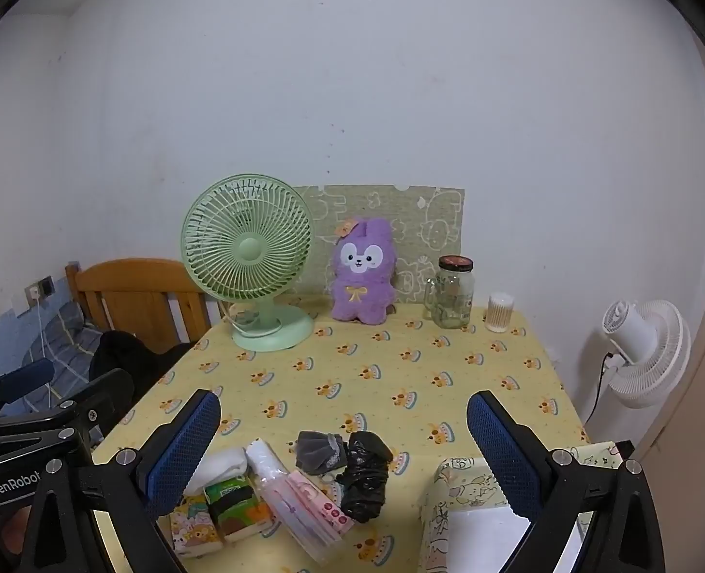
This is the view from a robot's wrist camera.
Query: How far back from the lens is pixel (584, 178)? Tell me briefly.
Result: In this image, the depth of pixel (584, 178) is roughly 52 cm.
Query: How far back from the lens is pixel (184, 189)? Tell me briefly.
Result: In this image, the depth of pixel (184, 189) is roughly 69 cm.
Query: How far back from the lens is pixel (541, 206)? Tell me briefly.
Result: In this image, the depth of pixel (541, 206) is roughly 57 cm.
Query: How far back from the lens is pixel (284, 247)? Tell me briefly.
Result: In this image, the depth of pixel (284, 247) is roughly 45 cm.
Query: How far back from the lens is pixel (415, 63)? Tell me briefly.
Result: In this image, the depth of pixel (415, 63) is roughly 51 cm.
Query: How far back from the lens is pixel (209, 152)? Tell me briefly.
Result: In this image, the depth of pixel (209, 152) is roughly 65 cm.
